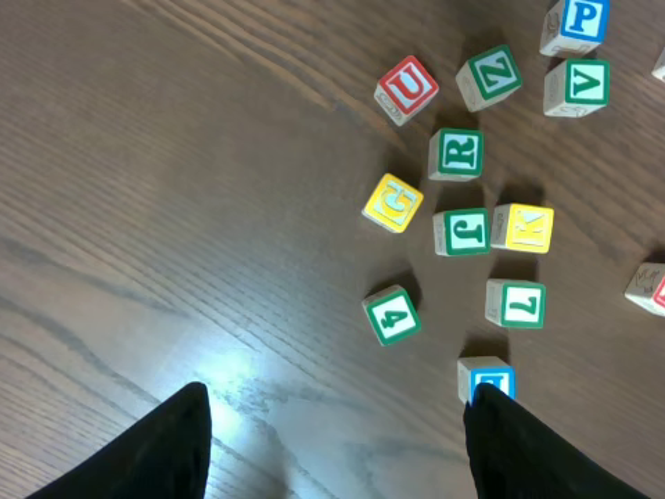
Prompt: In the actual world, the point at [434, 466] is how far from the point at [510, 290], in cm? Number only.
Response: 14.5

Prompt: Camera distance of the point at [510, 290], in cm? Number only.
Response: 30.0

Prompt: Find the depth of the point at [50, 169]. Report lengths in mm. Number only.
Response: 325

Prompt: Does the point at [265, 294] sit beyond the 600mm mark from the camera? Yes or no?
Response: no

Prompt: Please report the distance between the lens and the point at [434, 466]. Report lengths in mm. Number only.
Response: 333

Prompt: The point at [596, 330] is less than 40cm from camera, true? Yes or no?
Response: yes

